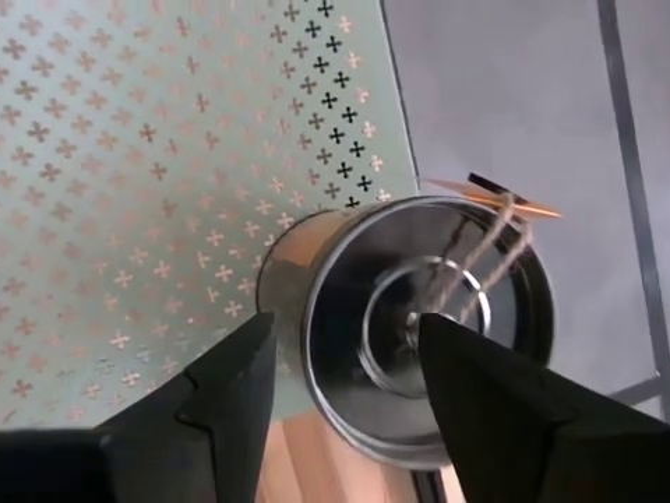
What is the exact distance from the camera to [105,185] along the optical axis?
174 mm

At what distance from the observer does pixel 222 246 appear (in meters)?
0.189

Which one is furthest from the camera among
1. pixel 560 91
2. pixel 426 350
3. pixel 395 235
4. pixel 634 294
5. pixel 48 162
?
pixel 634 294

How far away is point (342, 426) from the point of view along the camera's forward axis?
0.393 feet

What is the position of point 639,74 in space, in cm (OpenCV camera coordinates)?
(93.8, -54.5, 142.8)

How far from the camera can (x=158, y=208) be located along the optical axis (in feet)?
0.592

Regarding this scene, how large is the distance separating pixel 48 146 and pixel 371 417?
154 mm

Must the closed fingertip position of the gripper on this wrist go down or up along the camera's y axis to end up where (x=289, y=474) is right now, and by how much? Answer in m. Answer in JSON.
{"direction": "down", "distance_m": 0.094}

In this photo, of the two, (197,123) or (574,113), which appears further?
(574,113)

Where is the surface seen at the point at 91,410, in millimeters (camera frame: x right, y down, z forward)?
(-98, 63, 175)

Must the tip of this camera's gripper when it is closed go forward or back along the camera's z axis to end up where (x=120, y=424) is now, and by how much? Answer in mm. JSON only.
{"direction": "back", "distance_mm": 54}

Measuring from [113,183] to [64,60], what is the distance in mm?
50

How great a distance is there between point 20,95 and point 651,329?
5.787 feet

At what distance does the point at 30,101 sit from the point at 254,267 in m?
0.107

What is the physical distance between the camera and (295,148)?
0.643 feet

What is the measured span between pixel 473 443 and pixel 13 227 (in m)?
0.175

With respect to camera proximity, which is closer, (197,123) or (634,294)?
(197,123)

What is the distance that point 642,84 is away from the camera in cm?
143.3

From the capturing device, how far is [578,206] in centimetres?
135.4

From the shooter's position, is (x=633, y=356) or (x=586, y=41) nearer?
(x=586, y=41)

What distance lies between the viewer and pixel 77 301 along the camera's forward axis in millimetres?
172

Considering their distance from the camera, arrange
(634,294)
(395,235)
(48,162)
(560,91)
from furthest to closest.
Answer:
(634,294), (560,91), (48,162), (395,235)

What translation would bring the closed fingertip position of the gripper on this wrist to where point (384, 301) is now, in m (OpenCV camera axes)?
(0.009, -0.005, 0.020)

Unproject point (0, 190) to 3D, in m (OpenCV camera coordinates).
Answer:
(-0.126, -0.023, 0.163)

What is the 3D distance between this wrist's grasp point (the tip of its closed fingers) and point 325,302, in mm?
17

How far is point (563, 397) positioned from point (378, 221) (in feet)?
0.226

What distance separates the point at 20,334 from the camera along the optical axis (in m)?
0.167
